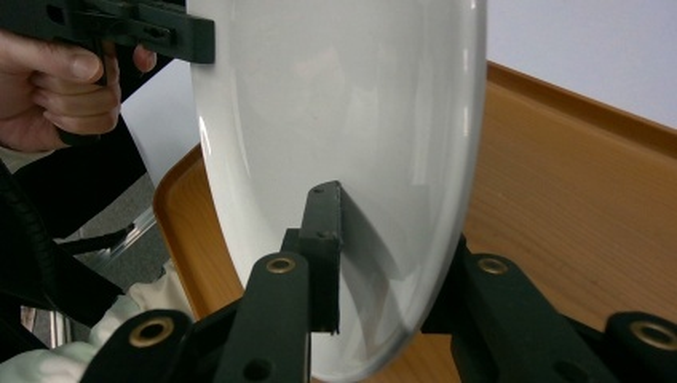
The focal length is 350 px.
<question>Verify: pixel [344, 63] has smaller depth from the camera than pixel [514, 142]. Return a boolean.</question>
<answer>True</answer>
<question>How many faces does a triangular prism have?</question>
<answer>Five faces.</answer>
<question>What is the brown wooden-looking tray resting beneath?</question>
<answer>The white plate.</answer>
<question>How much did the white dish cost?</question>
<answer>Can't tell from the photo.</answer>
<question>Measure the straight-line distance from the plate at [336, 120] to pixel [273, 19]. (in centimetres) Digits only.</question>
<answer>7.1</answer>
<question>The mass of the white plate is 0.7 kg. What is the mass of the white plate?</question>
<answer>The white plate has a mass of 0.7 kg.</answer>
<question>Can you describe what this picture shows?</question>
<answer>A dark gripper holds a white plate upright over a brown tray, while a person's hand at the left holds another dark tool against the plate's edge.</answer>
<question>Tell me the distance from the viewpoint to the plate at [336, 120]. (in centimetres) Digits only.</question>
<answer>10.8</answer>
